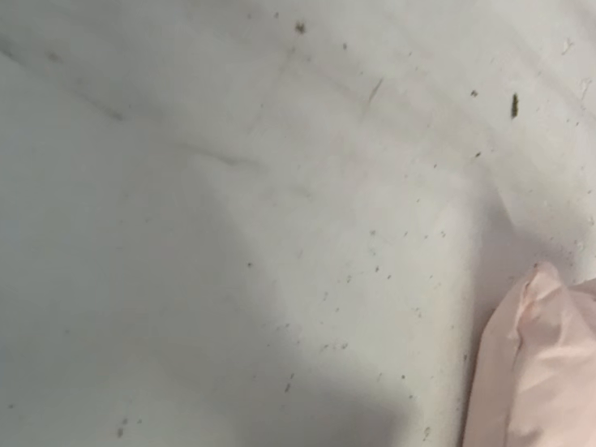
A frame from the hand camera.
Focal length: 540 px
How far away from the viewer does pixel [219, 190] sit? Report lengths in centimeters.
It's roughly 11.8 cm from the lens.
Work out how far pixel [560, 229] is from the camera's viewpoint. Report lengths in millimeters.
Close to 196 mm.
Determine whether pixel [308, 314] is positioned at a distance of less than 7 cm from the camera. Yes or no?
no
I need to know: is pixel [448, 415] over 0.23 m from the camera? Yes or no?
no
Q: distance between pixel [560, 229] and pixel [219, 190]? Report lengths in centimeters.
They're about 13.9 cm apart.
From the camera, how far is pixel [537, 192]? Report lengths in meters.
Close to 0.185 m.
